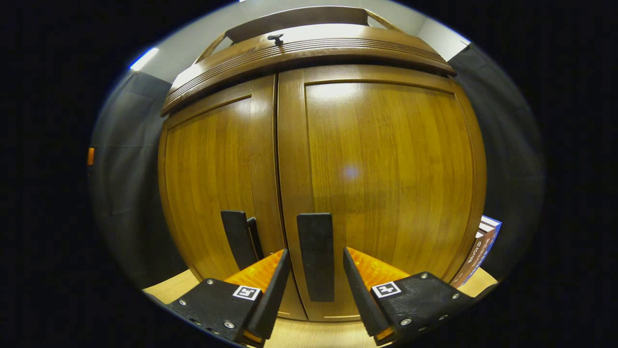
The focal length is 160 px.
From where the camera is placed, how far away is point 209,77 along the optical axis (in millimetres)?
156

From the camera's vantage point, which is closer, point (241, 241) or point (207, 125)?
point (241, 241)

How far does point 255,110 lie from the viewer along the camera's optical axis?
6.52 inches

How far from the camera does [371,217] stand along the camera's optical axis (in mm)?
155

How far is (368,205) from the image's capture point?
0.154 meters

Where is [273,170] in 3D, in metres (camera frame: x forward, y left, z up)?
(0.168, 0.041, 0.008)

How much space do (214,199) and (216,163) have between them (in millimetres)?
59

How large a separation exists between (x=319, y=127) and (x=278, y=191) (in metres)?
0.090

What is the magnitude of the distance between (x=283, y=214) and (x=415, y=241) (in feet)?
0.554

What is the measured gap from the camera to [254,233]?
16.9 centimetres

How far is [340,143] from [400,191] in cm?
8.7

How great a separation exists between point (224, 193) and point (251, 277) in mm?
135

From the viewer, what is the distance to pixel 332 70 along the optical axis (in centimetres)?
14.5

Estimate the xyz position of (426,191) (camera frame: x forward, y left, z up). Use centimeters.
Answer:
(14.0, -13.1, -1.8)

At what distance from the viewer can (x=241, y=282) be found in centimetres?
7.7

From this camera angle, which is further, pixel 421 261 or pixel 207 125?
pixel 207 125

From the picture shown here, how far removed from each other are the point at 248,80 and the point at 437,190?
293 mm

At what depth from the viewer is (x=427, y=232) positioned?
142mm

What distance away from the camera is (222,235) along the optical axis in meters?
0.192

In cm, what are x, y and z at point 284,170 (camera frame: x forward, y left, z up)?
(16.5, 2.9, 0.8)
